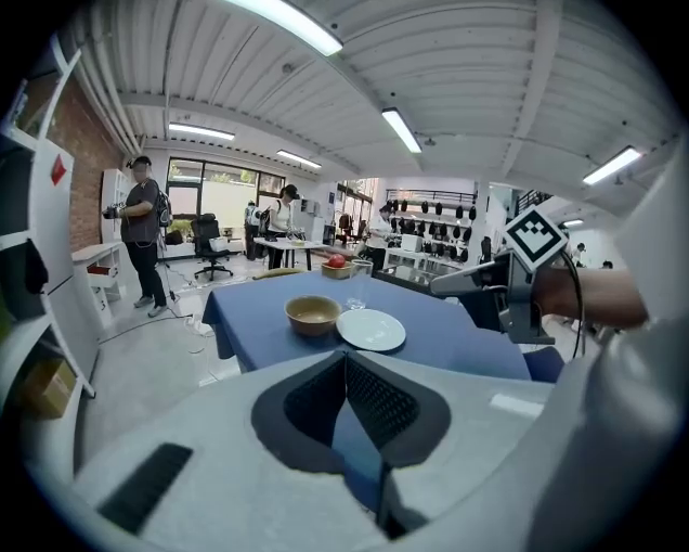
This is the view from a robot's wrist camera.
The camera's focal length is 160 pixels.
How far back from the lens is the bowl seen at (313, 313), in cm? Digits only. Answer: 37.3
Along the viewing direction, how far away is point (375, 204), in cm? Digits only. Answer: 550.9
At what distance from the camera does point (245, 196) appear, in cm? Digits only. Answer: 411.4
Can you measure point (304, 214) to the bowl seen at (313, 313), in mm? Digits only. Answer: 5456
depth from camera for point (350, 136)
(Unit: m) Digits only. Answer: 2.684
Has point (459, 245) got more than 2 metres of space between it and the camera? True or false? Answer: true
